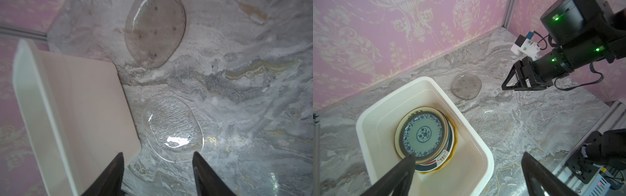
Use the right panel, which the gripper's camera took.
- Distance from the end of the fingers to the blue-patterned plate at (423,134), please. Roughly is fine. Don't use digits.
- Three hundred forty-nine millimetres.
